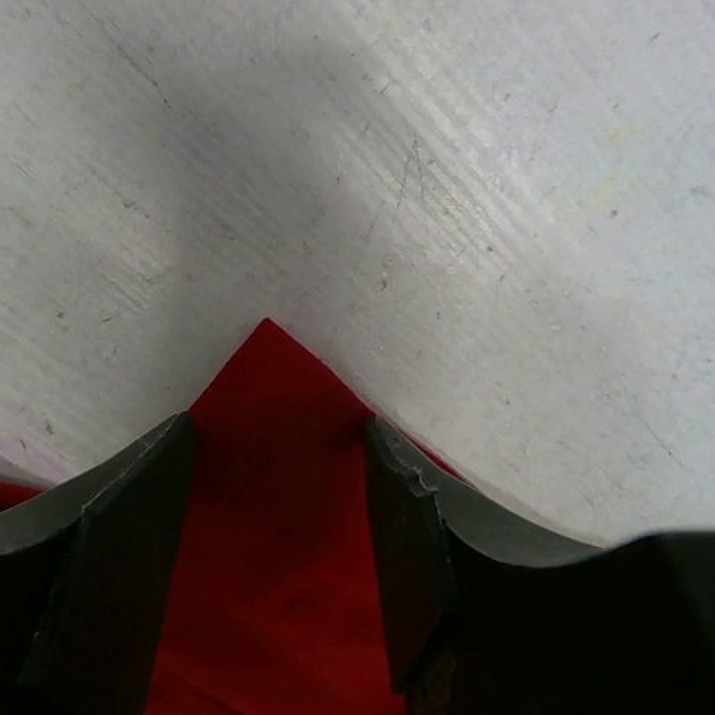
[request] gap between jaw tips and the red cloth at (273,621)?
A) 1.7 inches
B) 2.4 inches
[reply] B
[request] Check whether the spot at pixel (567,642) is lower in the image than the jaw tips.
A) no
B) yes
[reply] B
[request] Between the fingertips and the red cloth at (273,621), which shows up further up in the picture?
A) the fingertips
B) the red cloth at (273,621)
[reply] A
